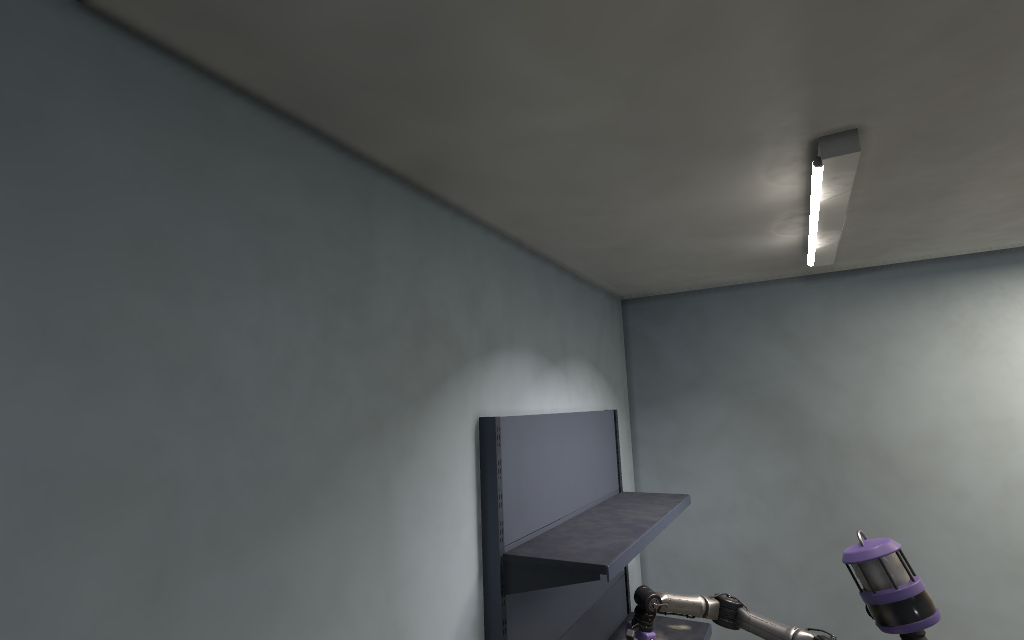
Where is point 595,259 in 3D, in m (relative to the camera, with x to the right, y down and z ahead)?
(0.364, -0.264, 2.286)

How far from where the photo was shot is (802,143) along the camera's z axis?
1315 mm

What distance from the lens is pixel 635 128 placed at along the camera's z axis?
3.982 ft

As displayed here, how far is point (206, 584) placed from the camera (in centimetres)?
86.0

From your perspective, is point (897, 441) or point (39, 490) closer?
point (39, 490)

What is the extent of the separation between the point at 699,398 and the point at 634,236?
1.305 meters

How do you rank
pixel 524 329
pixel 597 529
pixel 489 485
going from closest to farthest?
pixel 489 485 < pixel 597 529 < pixel 524 329

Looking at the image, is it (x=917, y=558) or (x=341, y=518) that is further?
(x=917, y=558)

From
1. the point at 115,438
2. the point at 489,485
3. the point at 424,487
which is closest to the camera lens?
the point at 115,438

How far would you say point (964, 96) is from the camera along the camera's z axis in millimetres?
1132

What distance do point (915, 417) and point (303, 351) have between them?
2.696m

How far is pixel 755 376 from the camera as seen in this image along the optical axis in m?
2.776

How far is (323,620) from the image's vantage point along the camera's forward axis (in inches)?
41.40

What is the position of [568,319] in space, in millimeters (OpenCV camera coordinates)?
(258, -2, 2394)

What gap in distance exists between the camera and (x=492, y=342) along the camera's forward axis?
5.794 feet

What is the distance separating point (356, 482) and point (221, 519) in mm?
313

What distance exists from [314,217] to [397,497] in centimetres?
68.7

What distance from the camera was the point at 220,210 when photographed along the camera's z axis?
95.6cm

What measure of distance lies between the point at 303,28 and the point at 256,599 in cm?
98.5

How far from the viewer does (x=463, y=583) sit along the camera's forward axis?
1474mm

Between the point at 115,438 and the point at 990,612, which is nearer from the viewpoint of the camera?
the point at 115,438

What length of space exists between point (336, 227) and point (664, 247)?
4.587ft

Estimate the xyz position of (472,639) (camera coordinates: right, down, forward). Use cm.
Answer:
(-11.2, 90.2, 148.1)
